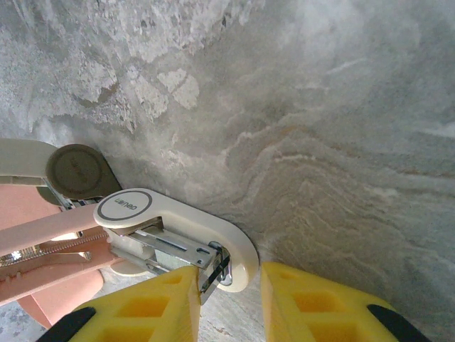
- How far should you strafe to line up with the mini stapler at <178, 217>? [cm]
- 2.0 cm left.
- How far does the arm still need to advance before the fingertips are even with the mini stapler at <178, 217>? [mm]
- 16 mm.
